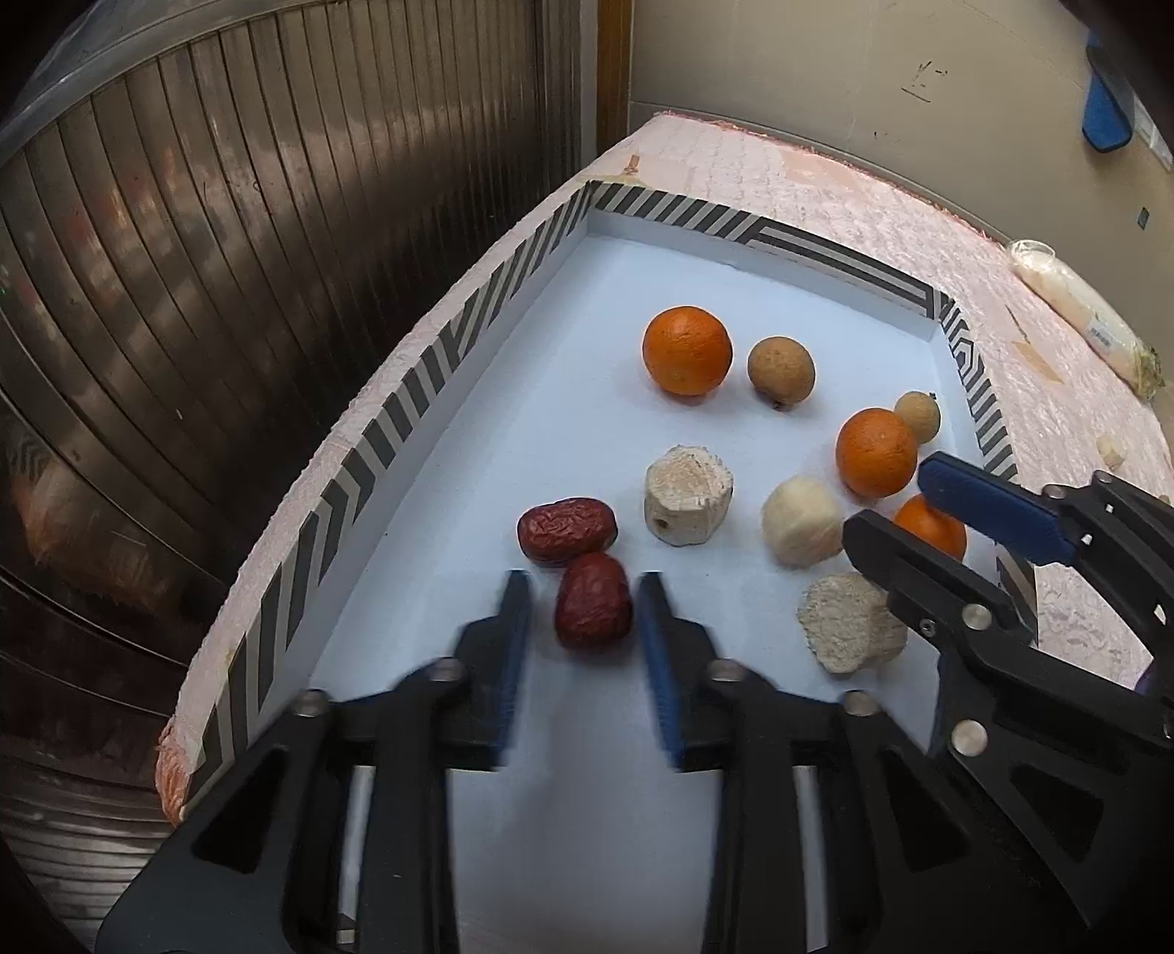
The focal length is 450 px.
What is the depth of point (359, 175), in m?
0.258
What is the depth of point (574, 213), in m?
0.207
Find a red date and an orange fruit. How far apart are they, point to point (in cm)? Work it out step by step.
Red date: at (593, 610), depth ~ 11.0 cm
Orange fruit: at (687, 343), depth ~ 14.6 cm
Offset in the image plane ~ 8.6 cm
Depth offset = 14.6 - 11.0 = 3.6 cm
Distance = sqrt(offset in the image plane**2 + depth offset**2) = sqrt(8.6**2 + 3.6**2) = 9.3 cm
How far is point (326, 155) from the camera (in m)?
0.218
